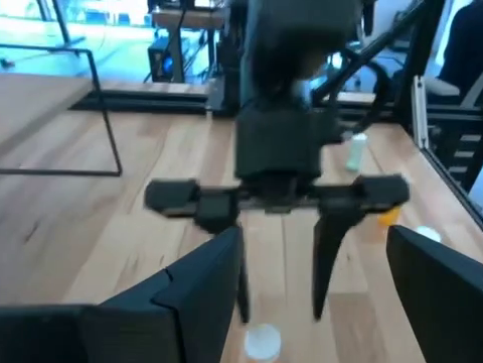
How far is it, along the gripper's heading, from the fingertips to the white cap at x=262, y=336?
140 mm
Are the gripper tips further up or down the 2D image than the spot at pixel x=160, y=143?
down
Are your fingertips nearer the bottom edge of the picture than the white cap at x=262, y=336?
no
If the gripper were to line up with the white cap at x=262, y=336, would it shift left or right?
left
